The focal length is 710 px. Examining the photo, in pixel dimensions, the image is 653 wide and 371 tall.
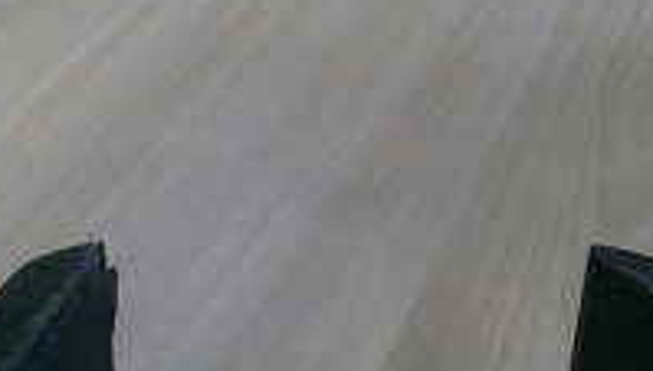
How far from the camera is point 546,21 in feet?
0.805

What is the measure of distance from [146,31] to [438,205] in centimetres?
10.7

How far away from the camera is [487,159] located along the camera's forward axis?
0.201 metres

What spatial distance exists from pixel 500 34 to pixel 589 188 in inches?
2.60

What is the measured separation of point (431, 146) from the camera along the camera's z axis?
203 mm

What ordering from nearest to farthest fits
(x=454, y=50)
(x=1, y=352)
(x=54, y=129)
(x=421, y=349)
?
1. (x=1, y=352)
2. (x=421, y=349)
3. (x=54, y=129)
4. (x=454, y=50)

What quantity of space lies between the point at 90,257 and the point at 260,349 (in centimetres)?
7.3

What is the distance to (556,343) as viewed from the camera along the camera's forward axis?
165 mm

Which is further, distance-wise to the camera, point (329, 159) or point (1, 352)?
point (329, 159)

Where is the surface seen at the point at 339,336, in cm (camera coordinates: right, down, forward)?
(0.3, 3.4, 16.0)

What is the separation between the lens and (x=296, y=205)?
18.4 centimetres

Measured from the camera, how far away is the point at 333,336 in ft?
0.525

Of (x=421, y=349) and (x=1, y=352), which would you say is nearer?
(x=1, y=352)

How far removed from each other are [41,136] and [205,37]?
0.061m

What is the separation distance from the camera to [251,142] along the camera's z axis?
0.646ft

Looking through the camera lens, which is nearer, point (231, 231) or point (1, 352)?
point (1, 352)

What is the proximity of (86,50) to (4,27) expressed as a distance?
0.094ft

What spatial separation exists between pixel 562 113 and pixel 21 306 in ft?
0.580

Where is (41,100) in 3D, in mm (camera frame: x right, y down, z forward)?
(-81, -24, 200)

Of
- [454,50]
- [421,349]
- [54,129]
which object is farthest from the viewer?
[454,50]

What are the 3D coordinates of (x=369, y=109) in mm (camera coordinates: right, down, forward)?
(12, -21, 210)

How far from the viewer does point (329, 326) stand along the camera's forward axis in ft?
0.531

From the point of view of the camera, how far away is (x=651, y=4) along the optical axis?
257 millimetres
